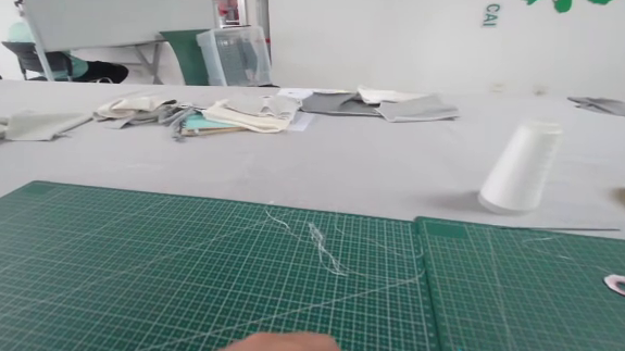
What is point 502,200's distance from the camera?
0.499 m

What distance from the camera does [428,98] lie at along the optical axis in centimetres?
93.2

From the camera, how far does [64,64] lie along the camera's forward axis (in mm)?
2762

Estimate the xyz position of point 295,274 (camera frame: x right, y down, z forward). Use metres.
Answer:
(-0.020, 0.134, 0.394)

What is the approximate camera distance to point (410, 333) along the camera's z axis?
0.340 metres

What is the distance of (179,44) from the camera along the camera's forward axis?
2258 mm

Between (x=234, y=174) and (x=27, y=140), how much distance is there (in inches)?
23.80

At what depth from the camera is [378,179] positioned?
1.910 ft

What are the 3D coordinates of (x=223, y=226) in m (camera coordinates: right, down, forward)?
(-0.118, 0.085, 0.463)

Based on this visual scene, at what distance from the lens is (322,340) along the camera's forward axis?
0.226 metres

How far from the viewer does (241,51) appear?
250.0 centimetres

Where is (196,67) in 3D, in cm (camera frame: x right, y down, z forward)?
(-89.7, -109.2, 238.9)

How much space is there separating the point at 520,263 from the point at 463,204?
0.129m

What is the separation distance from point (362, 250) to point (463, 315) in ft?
0.389

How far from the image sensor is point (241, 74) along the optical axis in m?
2.660

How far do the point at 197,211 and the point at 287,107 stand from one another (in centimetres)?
45.7
